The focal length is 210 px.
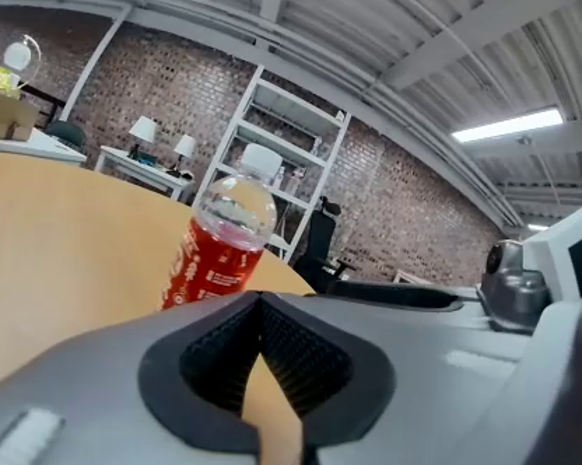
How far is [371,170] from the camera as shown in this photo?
274.7 centimetres

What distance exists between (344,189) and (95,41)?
4.067m

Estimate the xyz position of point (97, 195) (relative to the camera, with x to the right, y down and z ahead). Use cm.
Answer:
(-54.8, -8.2, 44.8)

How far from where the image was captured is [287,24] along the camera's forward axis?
1.841 m

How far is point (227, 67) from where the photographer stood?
6.542ft

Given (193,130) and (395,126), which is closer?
(193,130)

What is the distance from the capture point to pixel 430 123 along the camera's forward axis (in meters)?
2.279

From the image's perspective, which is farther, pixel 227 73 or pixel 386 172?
pixel 386 172

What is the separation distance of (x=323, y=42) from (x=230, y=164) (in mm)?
1986

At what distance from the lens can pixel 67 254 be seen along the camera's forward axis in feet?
0.708

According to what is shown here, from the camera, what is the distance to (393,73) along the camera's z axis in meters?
1.950

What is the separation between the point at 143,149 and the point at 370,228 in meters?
3.093

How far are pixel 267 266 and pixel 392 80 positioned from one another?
8.456ft

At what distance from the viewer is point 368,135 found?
8.644 feet

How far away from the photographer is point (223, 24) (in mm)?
1610

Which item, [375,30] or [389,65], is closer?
[375,30]

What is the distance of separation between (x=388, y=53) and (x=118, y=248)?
2952mm

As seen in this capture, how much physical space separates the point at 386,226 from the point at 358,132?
4.495ft

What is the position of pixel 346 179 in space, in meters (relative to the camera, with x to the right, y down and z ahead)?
(0.727, -0.660, 2.670)

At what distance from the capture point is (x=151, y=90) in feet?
5.931

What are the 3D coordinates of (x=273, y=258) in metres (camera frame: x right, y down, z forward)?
(-0.062, 0.095, 0.779)
